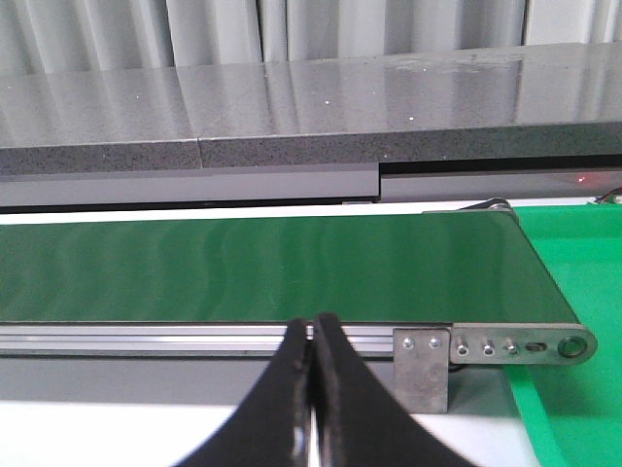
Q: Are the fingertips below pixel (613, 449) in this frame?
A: no
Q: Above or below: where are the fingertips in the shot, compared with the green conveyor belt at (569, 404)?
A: above
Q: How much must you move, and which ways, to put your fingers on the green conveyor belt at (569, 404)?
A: right: 16.5 centimetres / down: 14.9 centimetres / forward: 15.5 centimetres
